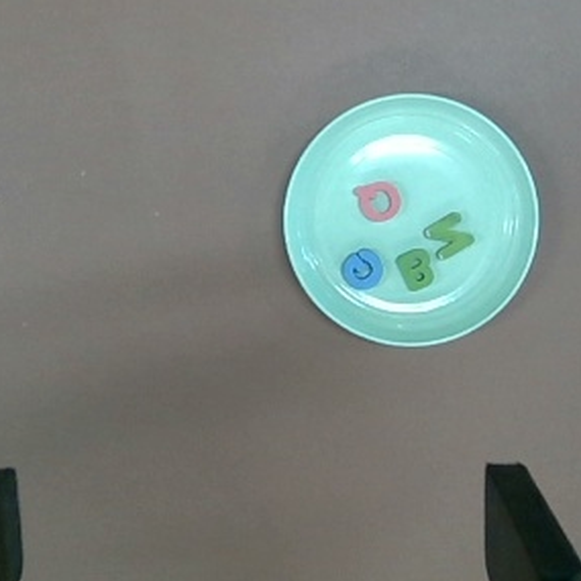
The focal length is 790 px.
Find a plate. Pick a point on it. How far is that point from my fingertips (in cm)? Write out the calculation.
Where the fingertips would meet: at (252, 480), depth ≈ 16.4 cm
Plate: at (410, 215), depth ≈ 63.6 cm
Forward = object depth − fingertip depth = 63.6 − 16.4 = 47.2 cm
Right of the fingertips ≈ 9.6 cm
Down from the fingertips ≈ -4.2 cm
Total distance = √(forward² + right² + down²) = √(47.2² + 9.6² + (-4.2)²) = 48.3 cm
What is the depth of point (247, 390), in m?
0.66
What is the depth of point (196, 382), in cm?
65.7
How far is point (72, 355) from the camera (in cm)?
66.1
